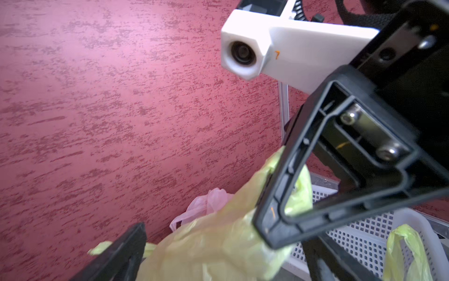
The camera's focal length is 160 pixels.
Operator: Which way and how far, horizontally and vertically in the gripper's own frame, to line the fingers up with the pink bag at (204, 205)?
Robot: 5.3 centimetres to the left; 28.6 centimetres down
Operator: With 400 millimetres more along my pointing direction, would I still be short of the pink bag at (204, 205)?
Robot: no
